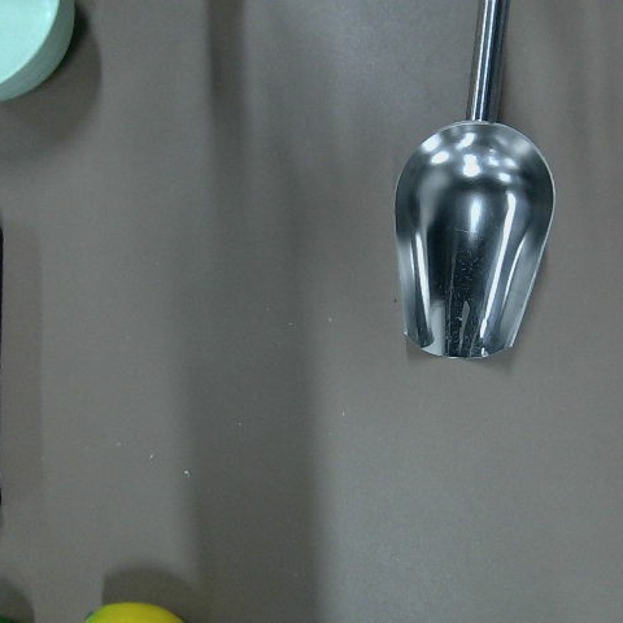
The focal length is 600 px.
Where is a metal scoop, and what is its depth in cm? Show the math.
Location: (474, 201)
Edge pixels: (399, 179), (552, 179)
Size in pixels = 552 − 399 = 153 px
Physical size ≈ 9.1 cm
Depth = focal length × physical size / size in pixels = 600 × 9.1 / 153 = 35.7 cm
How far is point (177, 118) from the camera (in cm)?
41.4
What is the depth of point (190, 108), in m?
0.413
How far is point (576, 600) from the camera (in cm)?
38.5
